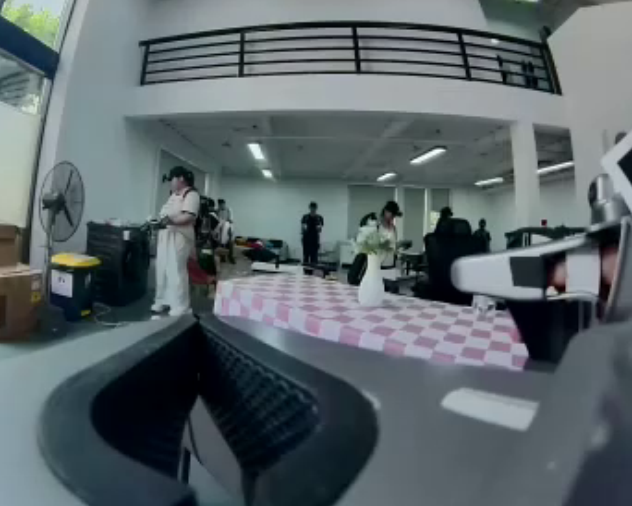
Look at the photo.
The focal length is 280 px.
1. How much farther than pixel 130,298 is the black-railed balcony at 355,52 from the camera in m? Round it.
0.4 metres
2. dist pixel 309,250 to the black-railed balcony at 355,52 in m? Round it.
3.4 metres
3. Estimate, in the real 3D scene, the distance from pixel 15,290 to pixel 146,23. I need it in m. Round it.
3.7 metres
